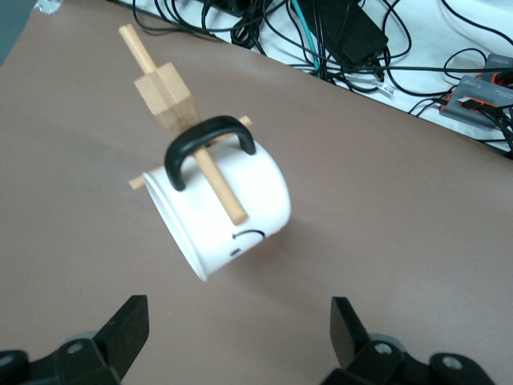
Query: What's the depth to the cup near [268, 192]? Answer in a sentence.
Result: The cup near [268, 192] sits about 0.226 m away.
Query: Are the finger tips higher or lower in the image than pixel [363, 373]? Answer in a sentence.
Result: The finger tips are higher in the image.
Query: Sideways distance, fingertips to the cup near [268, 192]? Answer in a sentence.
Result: It's 0.017 m to the right.
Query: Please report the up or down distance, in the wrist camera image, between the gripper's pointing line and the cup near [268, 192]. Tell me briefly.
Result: 0.059 m up.
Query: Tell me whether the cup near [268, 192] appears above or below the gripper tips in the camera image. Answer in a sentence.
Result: The cup near [268, 192] appears above the gripper tips in the camera image.
